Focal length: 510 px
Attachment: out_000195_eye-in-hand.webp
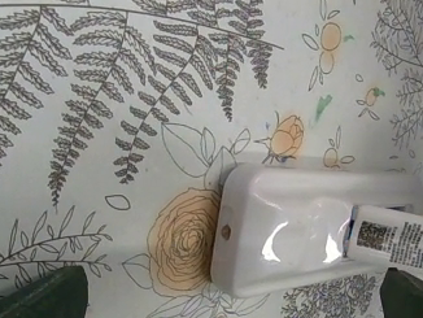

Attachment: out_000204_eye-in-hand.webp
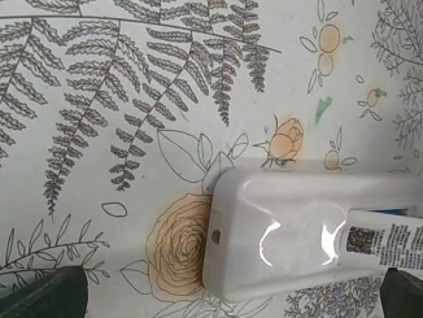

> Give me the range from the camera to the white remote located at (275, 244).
Approx. 0.176 m.
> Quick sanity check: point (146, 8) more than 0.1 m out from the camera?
Yes.
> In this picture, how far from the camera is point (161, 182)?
Approx. 0.167 m.
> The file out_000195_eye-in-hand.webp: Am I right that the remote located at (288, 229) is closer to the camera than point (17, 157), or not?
No.
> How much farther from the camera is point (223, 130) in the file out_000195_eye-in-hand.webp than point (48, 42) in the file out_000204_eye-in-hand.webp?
0.043 m.
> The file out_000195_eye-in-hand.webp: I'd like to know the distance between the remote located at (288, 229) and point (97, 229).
Approx. 0.067 m.
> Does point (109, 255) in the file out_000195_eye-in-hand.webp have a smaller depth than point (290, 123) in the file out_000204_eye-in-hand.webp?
Yes.
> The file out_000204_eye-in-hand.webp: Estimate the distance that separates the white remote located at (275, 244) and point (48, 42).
Approx. 0.096 m.
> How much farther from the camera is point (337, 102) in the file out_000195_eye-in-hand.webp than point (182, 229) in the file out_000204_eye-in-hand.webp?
0.043 m.
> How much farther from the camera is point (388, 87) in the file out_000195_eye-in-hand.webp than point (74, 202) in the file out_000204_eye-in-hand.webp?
0.094 m.
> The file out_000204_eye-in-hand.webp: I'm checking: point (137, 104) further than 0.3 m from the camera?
No.
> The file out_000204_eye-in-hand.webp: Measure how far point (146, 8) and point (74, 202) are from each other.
Approx. 0.059 m.
